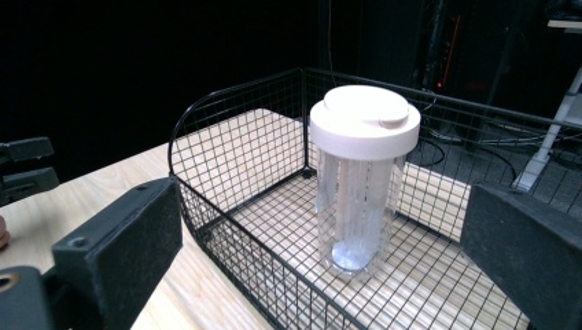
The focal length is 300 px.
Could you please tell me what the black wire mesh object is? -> A wire basket.
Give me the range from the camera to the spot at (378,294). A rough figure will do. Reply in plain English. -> Looking through the camera, the spot at (378,294) is about 287 mm away.
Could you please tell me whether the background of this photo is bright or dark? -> The background is mostly very dark.
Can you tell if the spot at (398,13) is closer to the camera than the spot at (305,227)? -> no
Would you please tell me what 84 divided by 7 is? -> 84 divided by 7 is 12.
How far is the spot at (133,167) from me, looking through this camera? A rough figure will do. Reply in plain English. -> The range from the camera to the spot at (133,167) is 516 mm.
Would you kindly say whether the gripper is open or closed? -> It is open.
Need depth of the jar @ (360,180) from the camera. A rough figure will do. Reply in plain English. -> The jar @ (360,180) has a depth from the camera of 224 mm.
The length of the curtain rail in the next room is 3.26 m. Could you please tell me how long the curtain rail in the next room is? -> 3.26 m.
